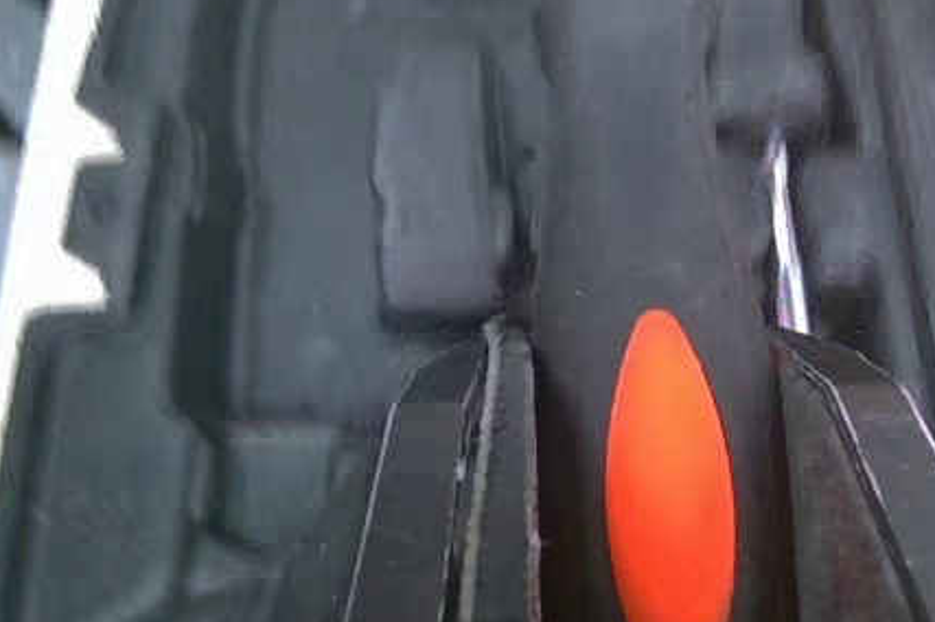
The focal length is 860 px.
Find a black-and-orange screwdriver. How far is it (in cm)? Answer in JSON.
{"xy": [664, 548], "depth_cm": 7.5}
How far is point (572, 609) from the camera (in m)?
0.077
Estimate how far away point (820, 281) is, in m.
0.141
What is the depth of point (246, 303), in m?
0.155
